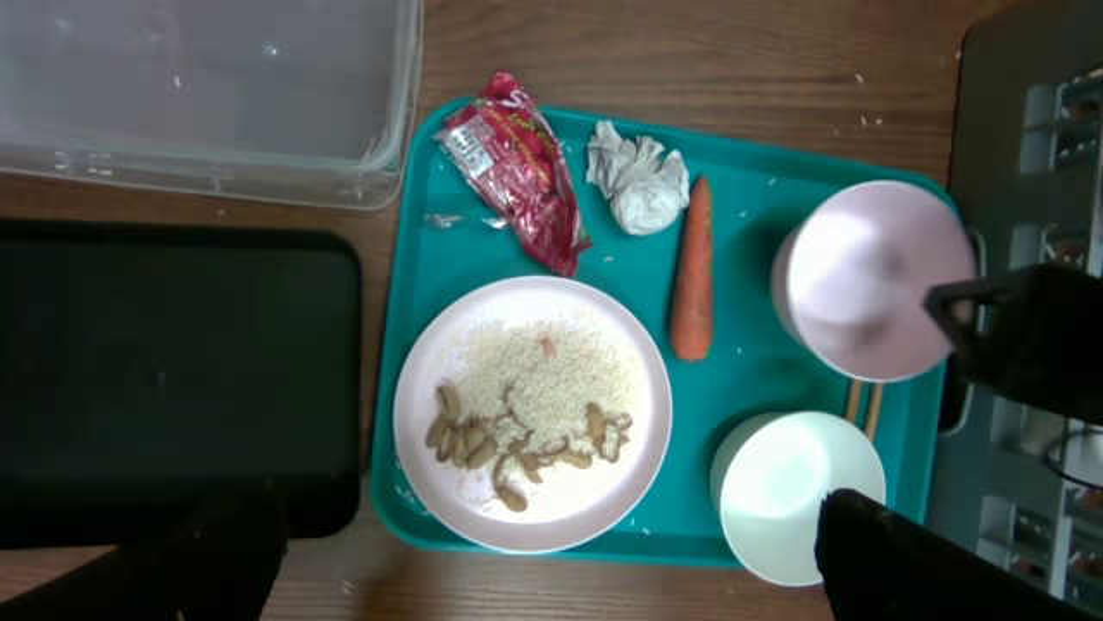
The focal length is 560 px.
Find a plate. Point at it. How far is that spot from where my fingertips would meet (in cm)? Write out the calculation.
Where the fingertips would meet: at (547, 510), depth ≈ 9.5 cm
Plate: at (583, 499), depth ≈ 39.1 cm
Forward = object depth − fingertip depth = 39.1 − 9.5 = 29.6 cm
Right of the fingertips ≈ 2.2 cm
Down from the fingertips ≈ 9.7 cm
Distance = √(forward² + right² + down²) = √(29.6² + 2.2² + 9.7²) = 31.2 cm
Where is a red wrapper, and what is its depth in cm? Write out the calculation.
Position in the image: (495, 137)
Opposite edges: (472, 103), (580, 251)
Size in the image = √((580 − 472)² + (251 − 103)²) = 183 px
Physical size ≈ 11.7 cm
Distance = focal length × physical size / size in the image = 560 × 11.7 / 183 = 35.8 cm
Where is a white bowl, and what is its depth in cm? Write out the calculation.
Position in the image: (798, 456)
Opposite edges: (736, 556), (843, 420)
Size in the image = √((843 − 736)² + (556 − 420)²) = 173 px
Physical size ≈ 11.6 cm
Distance = focal length × physical size / size in the image = 560 × 11.6 / 173 = 37.5 cm
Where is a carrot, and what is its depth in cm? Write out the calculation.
Position in the image: (691, 318)
Opposite edges: (691, 195), (691, 361)
Size in the image = 361 − 195 = 166 px
Physical size ≈ 11.6 cm
Distance = focal length × physical size / size in the image = 560 × 11.6 / 166 = 39.1 cm
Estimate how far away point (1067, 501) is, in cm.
34.1
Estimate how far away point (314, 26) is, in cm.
36.3
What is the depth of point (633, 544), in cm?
39.7
